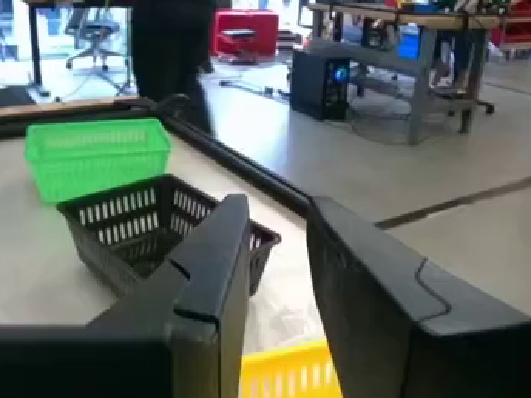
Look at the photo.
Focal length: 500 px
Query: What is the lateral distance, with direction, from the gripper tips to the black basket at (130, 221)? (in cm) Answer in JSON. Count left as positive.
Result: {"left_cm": 11.1}
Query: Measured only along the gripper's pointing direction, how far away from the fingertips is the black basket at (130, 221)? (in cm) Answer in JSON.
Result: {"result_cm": 29.5}
